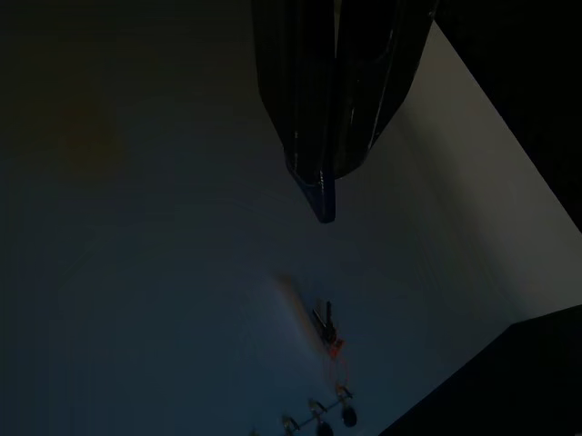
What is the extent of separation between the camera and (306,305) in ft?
1.466

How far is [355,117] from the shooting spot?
7.6 cm

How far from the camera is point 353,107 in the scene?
0.074 metres

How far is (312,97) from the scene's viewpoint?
71mm

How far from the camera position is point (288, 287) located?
443mm

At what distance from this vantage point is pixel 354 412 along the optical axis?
0.422 metres

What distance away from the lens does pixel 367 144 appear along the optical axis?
8.6cm

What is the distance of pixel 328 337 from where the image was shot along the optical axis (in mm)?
443

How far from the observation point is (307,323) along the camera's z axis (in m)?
0.437

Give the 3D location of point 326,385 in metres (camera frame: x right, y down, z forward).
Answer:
(0.041, 0.188, 0.419)

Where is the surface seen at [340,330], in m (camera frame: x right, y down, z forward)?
(0.062, 0.137, 0.462)
